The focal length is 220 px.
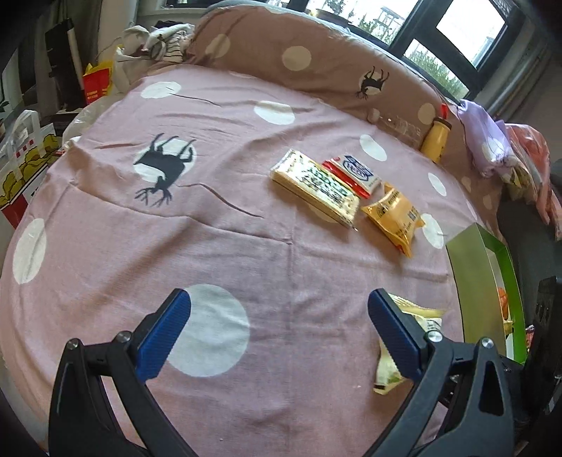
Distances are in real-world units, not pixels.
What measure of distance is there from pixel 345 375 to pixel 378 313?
0.320ft

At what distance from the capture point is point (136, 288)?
0.439ft

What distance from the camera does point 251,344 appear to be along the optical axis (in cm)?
14.5

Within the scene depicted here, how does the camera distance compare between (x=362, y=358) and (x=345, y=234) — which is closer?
(x=362, y=358)

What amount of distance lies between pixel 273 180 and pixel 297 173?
0.027m

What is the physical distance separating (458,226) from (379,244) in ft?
0.951

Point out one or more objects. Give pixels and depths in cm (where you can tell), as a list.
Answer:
- bedspread [245,246]: 18.8 cm
- yellow cracker pack [316,187]: 23.2 cm
- orange-yellow pouch [394,218]: 23.1 cm
- yellow bottle [436,139]: 47.2 cm
- green box [481,291]
- brown dotted pillow [299,52]: 38.8 cm

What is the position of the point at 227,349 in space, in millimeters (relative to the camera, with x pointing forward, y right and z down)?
(137, -40, 87)

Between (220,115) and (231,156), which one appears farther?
(220,115)

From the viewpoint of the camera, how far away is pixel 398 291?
21.4 centimetres

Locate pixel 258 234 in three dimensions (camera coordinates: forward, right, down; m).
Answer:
(0.198, -0.022, 0.004)

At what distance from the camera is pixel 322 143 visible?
31.3 centimetres

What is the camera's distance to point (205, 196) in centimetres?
19.3

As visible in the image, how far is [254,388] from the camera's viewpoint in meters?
0.125

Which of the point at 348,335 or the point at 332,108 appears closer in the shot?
the point at 348,335

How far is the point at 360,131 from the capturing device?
0.385 m

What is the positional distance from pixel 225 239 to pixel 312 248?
85 mm

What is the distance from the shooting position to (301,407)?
0.407 feet
